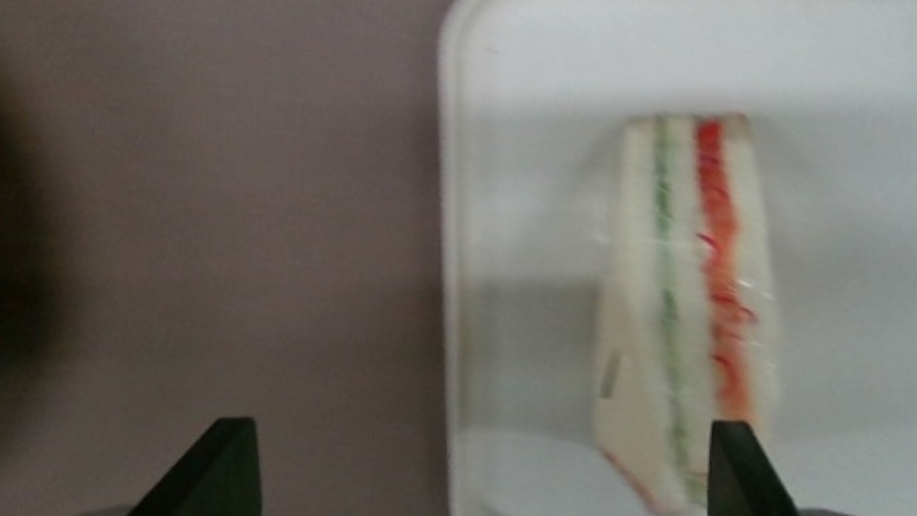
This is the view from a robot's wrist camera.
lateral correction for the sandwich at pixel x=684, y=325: right
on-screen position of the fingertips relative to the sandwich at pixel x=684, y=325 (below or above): below
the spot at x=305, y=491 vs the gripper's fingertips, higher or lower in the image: lower
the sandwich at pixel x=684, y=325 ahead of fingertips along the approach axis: 92mm
